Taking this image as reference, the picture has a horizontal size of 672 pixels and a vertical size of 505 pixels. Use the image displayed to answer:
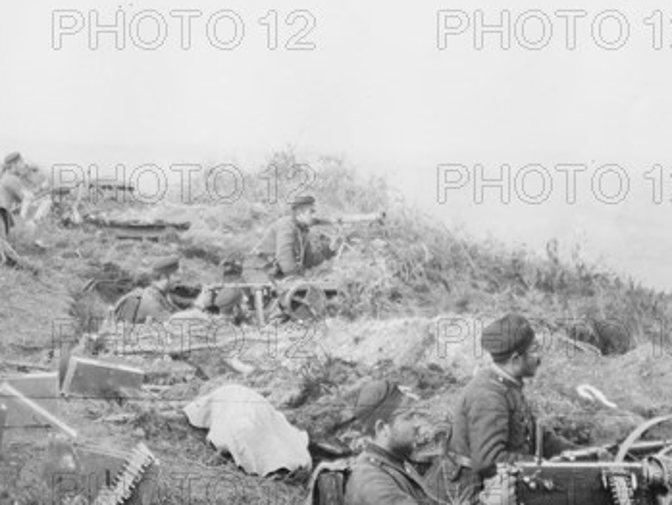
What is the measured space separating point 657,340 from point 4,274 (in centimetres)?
630

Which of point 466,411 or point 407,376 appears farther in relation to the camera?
point 407,376

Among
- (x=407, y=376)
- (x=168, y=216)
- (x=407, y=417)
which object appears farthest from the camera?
(x=168, y=216)

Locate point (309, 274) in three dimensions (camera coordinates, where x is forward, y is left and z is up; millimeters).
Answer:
(12604, 292, -239)

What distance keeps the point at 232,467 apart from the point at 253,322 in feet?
13.5

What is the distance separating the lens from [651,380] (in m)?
8.88

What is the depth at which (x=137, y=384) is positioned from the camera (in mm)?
7824

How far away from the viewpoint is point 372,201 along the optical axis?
58.7ft

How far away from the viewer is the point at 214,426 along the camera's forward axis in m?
7.20

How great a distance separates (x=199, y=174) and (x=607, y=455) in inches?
606

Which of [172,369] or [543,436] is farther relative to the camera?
[172,369]

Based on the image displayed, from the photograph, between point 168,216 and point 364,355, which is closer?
point 364,355

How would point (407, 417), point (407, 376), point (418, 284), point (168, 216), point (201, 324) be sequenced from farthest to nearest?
1. point (168, 216)
2. point (418, 284)
3. point (201, 324)
4. point (407, 376)
5. point (407, 417)

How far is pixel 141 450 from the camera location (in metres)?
5.65

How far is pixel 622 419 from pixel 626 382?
1323 mm

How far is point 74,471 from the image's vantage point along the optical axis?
18.6 feet

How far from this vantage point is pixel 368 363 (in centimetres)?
914

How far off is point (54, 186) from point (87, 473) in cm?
1258

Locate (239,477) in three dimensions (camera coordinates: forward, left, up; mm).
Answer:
(6818, 563, -1312)

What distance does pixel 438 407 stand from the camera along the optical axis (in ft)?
25.7

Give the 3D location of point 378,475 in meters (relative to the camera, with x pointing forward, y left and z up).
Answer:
(5.10, -0.18, -0.96)

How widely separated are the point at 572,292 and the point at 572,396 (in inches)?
188

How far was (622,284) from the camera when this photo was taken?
1327 centimetres
